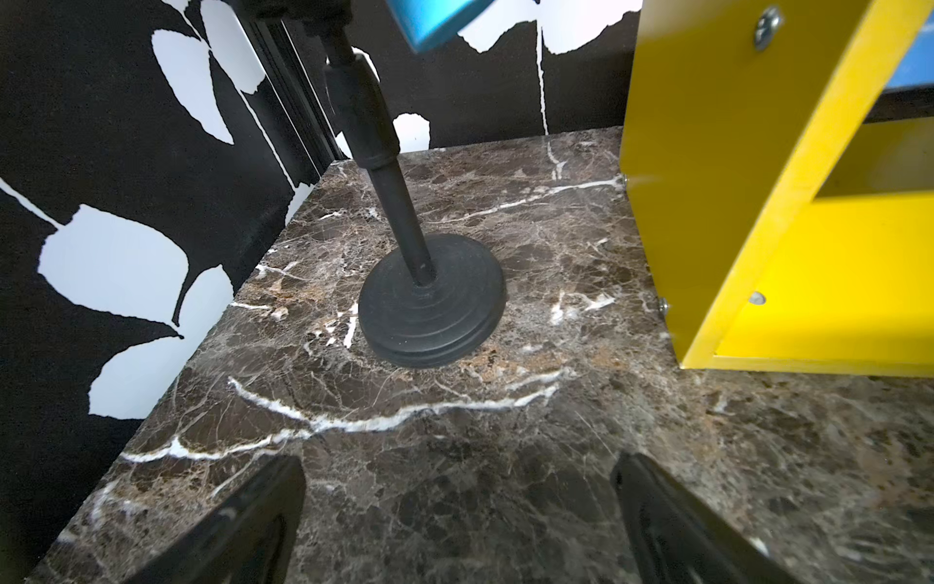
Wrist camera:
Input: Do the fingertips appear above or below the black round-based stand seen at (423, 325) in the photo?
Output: below
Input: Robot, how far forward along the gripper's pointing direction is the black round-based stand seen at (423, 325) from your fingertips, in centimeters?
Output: 11.2
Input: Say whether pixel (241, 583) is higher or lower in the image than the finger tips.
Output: lower
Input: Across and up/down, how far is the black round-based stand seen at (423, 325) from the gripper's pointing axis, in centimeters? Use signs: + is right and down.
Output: [-2.2, 2.8]
